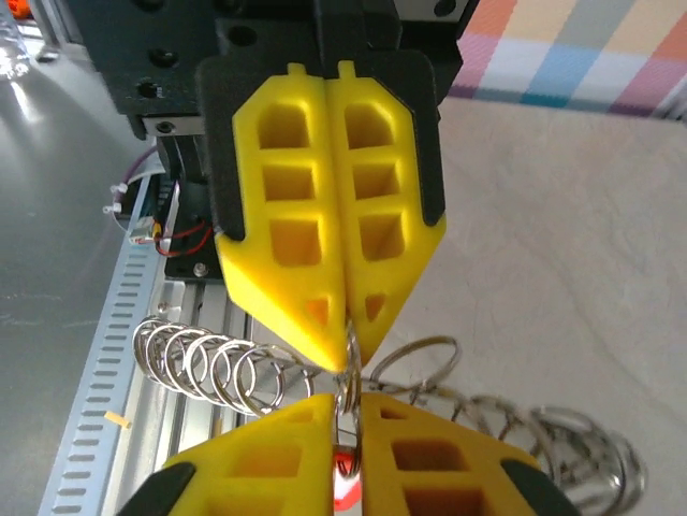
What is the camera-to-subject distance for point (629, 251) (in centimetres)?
52.6

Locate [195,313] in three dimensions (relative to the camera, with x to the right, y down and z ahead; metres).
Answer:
(-0.135, 0.051, 0.399)

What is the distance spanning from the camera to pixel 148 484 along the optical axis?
6.0 centimetres

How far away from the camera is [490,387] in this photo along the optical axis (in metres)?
0.396

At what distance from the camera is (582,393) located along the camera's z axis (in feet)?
1.333

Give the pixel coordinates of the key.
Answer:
(344, 469)

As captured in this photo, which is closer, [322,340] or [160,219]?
[322,340]

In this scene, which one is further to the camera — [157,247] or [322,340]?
[157,247]

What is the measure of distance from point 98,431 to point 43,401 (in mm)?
53

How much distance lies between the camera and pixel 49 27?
1.903ft

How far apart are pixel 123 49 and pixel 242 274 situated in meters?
0.060

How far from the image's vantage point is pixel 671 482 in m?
0.370

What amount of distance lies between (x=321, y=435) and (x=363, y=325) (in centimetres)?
2.5

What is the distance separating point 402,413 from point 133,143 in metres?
0.527

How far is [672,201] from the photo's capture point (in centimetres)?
59.5

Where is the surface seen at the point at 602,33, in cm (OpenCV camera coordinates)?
(41.0, -35.0, 64.8)

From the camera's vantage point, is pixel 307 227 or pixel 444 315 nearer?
pixel 307 227

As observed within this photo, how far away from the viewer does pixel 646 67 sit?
700 mm
